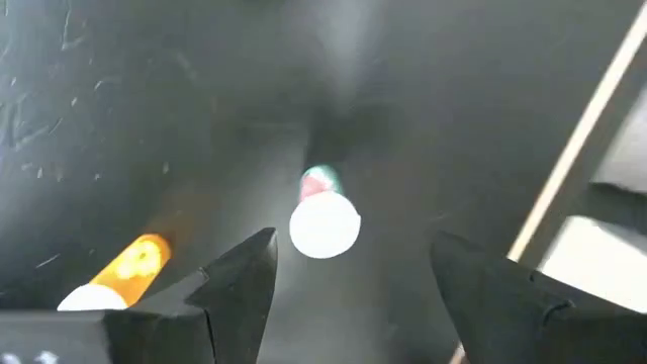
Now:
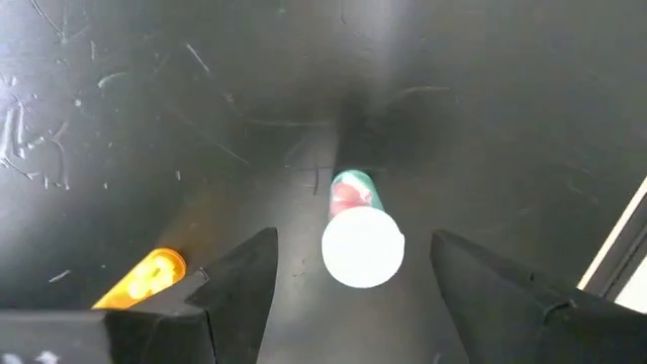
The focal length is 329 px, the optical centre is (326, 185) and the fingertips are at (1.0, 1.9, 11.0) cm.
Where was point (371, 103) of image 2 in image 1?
[337, 108]
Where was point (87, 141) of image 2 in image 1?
[80, 136]
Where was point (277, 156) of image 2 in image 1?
[254, 152]
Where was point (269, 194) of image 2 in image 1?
[247, 186]
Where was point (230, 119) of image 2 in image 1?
[213, 120]
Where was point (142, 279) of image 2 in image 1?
[129, 262]
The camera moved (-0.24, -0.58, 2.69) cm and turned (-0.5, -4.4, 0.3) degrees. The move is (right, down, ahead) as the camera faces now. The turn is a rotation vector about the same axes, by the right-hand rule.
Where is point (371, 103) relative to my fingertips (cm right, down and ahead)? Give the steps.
In image 1: (337, 108)
Lens distortion: small
Without the rotation = (337, 108) rotated by (0.5, 4.4, -0.3) degrees = (362, 104)
Parallax in x = 362 - 371 = -9 px, too small to triangulate
Estimated depth ~ 15.5 cm
Right of the camera = (x - centre x) * depth / focal length = (371 - 326) * 15.5 / 329 = 2.1 cm
Down from the camera = (y - centre y) * depth / focal length = (103 - 185) * 15.5 / 329 = -3.9 cm
From the fingertips = (right, down, depth) - fingertips = (2.1, -3.9, 15.5) - (1.0, 1.9, 11.0) = (1.1, -5.8, 4.5) cm
Between the fingers? no
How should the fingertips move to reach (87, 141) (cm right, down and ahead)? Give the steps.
In image 1: (80, 136)
Lens distortion: small
Without the rotation = (80, 136) rotated by (0.5, 4.4, -0.3) degrees = (117, 137)
Parallax in x = 117 - 87 = 30 px
Pixels from centre = 117 - 326 = -209 px
Depth = (focal length * move right - pixels from centre * move ahead) / parallax = (329 * (-0.24) - (-209) * 2.69) / 30 = (-78.96 - (-562.21)) / 30 = 483.25 / 30 = 16.1 cm
Right of the camera ~ -11.9 cm
Down from the camera ~ -2.2 cm
From the fingertips = (right, down, depth) - fingertips = (-11.9, -2.2, 16.1) - (1.0, 1.9, 11.0) = (-12.9, -4.1, 5.1) cm
Between the fingers? no
